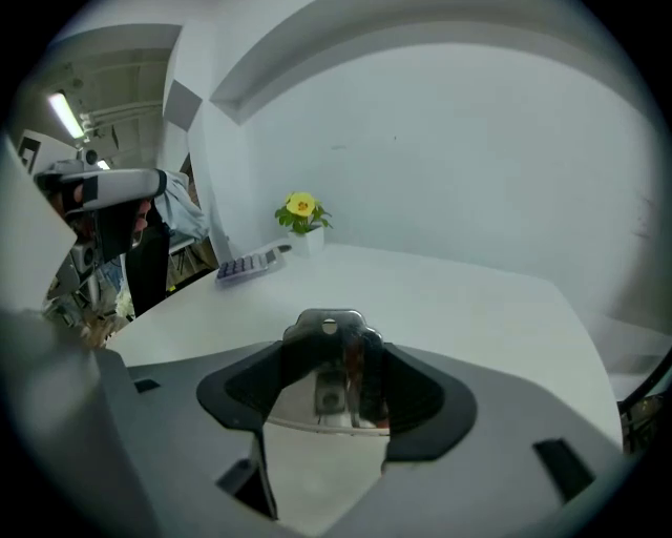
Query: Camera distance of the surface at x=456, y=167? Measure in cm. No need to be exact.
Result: Approximately 30 cm.
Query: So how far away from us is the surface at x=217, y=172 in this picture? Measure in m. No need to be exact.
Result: Depth: 0.59 m.
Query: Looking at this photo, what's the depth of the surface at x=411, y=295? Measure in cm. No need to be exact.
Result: I'd estimate 24 cm.
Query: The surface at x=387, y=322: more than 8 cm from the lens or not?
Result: Yes
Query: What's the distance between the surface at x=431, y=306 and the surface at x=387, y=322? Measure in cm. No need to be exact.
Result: They're about 8 cm apart.
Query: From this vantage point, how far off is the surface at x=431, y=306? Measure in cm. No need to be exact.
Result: Around 22 cm.
